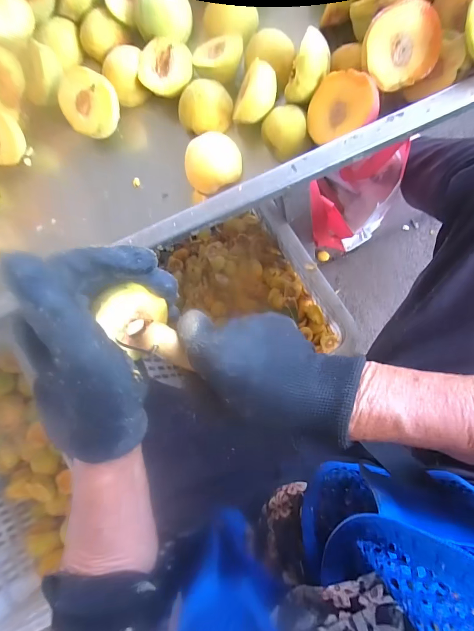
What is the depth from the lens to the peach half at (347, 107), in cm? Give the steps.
Opposite edges: (340, 70), (340, 137)
True size across the view ≈ 6.8 cm
Apparent size = 137 − 70 = 67 px
Focal length ≈ 340 px
Distance from the camera = focal length × true size ÷ apparent size = 340 × 6.8 ÷ 67 = 34.5 cm
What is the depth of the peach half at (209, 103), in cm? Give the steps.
Opposite edges: (199, 78), (199, 135)
True size across the view ≈ 6.1 cm
Apparent size = 135 − 78 = 57 px
Distance from the camera = focal length × true size ÷ apparent size = 340 × 6.1 ÷ 57 = 36.4 cm
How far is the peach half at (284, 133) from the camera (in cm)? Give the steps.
Opposite edges: (283, 104), (283, 162)
True size across the view ≈ 6.1 cm
Apparent size = 162 − 104 = 58 px
Distance from the camera = focal length × true size ÷ apparent size = 340 × 6.1 ÷ 58 = 35.8 cm
